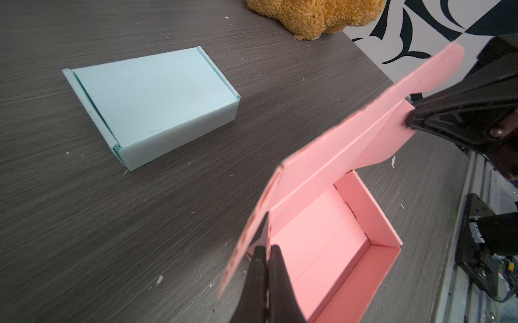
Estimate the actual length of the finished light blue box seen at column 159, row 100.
0.155m

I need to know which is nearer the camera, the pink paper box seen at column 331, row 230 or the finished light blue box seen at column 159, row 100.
the finished light blue box

